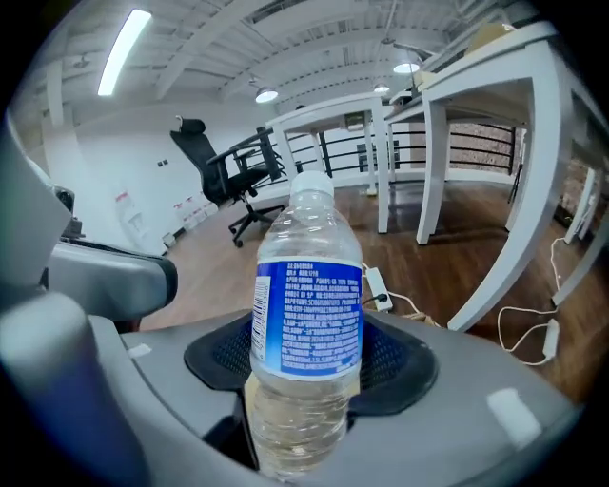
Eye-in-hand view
From this vantage point, how far off is the bottle seen at column 310, row 314? Answer in a sentence. Answer: The bottle seen at column 310, row 314 sits about 0.070 meters away.
Is it more than 1 meter from the camera to the spot at pixel column 181, row 180? Write 1 for yes and 0 for no. Answer: 1
Does the spot at pixel column 285, row 330 fall at a range of less than 0.03 meters from the camera? Write 1 for yes and 0 for no. Answer: 0
Of the spot at pixel column 247, row 231 and the spot at pixel column 251, row 265, which one is farther from the camera? Tell me briefly. Answer: The spot at pixel column 247, row 231.
Depth estimate for the spot at pixel column 366, row 188, please. Answer in a sentence. Answer: It's 1.523 meters away.
For the spot at pixel column 260, row 218 and the spot at pixel column 439, row 252, whose distance to the camera is larger? Answer in a sentence. Answer: The spot at pixel column 260, row 218 sits farther back.
Tell me the distance between the bottle seen at column 310, row 314 and the spot at pixel column 181, row 180. Tell me briefly. Answer: Approximately 3.350 meters.
